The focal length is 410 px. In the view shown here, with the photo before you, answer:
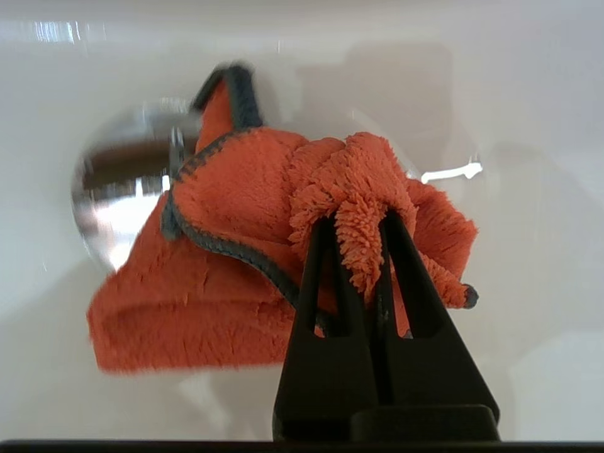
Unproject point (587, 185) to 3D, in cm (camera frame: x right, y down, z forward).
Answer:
(12.4, -1.8, 17.1)

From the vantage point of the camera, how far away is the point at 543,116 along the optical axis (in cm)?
16.8

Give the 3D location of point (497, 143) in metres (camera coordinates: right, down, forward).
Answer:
(0.083, -0.036, 0.171)

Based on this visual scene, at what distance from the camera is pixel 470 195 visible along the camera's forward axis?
174 mm

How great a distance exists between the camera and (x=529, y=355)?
0.18 metres

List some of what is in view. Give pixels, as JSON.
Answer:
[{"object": "towel", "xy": [219, 251]}, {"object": "chrome drain stopper", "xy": [117, 188]}]

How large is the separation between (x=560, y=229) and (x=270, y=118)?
0.443 feet

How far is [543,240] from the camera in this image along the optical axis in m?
0.17

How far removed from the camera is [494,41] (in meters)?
0.17

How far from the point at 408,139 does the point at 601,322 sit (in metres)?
0.12

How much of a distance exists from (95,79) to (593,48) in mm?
199

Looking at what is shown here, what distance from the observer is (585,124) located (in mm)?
167

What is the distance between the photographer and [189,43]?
163 millimetres

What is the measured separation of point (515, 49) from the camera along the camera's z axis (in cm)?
16.5

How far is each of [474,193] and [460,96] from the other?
41 mm
